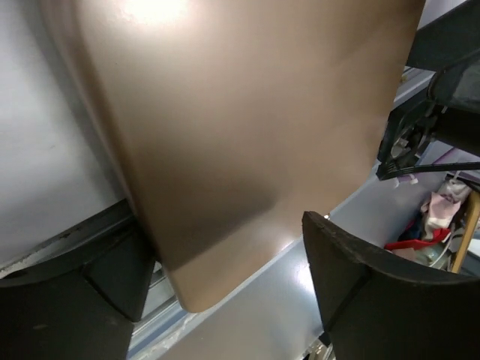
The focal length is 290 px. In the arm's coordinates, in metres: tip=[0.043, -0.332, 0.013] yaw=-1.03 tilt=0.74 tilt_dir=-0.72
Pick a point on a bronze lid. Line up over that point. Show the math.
Bronze lid: at (247, 135)
Spot straight below the gripper: (230, 216)
Error right in the picture ≈ 0.006 m
Error up in the picture ≈ 0.047 m
Picture right, in the arm's axes = (cos(yaw), sin(yaw)) = (cos(-1.03), sin(-1.03)) = (0.515, -0.857)
Picture up, in the arm's axes = (-sin(yaw), cos(yaw)) = (0.857, 0.515)
Move = error right * picture right + error up * picture up = 0.006 * (0.515, -0.857) + 0.047 * (0.857, 0.515) = (0.043, 0.019) m
New position = tip + move = (0.043, -0.332) + (0.043, 0.019) = (0.086, -0.313) m
Length of the move = sqrt(0.043^2 + 0.019^2) = 0.047 m
Already lined up (within 0.02 m)? 0.047 >= 0.02, so no
